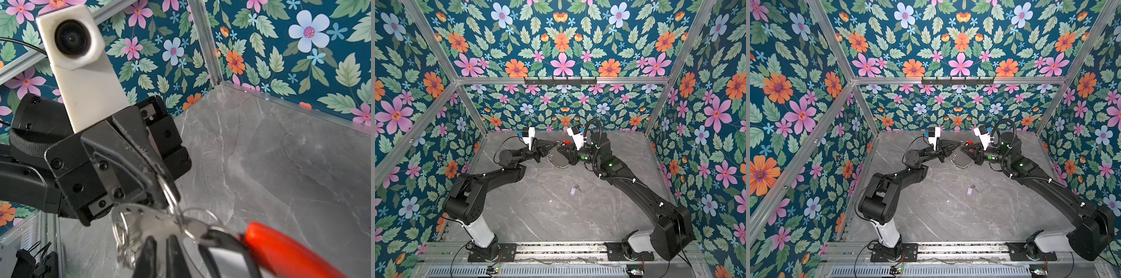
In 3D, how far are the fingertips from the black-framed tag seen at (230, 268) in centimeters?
3.3 centimetres
